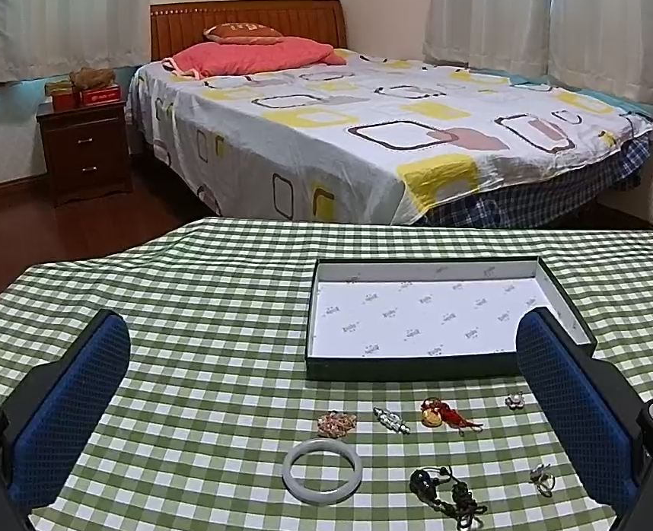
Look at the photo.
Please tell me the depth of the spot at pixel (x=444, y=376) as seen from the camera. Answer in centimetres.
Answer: Depth: 49 centimeters.
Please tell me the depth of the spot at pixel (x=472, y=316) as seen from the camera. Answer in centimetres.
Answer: Depth: 59 centimeters.
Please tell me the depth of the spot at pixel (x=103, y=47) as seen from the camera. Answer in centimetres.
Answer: Depth: 212 centimeters.
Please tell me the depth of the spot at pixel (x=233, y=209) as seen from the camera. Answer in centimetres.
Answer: Depth: 150 centimeters.
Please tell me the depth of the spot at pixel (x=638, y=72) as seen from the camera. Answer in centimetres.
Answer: Depth: 144 centimeters.
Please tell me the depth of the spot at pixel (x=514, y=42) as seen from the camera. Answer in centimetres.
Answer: Depth: 189 centimeters.
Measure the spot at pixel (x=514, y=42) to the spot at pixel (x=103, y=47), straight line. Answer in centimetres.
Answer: Roughly 212 centimeters.
